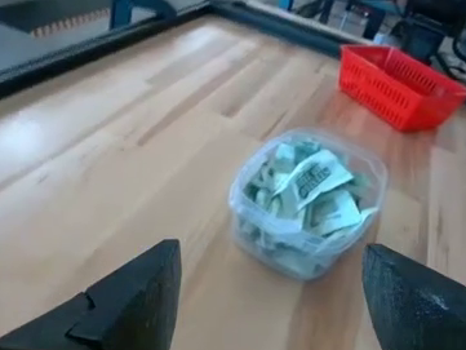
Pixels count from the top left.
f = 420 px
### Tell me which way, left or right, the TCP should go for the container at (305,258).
right

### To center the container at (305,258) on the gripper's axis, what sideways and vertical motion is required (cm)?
3.4 cm right, 8.8 cm down

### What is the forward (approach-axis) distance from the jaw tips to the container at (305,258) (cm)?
about 16.2 cm

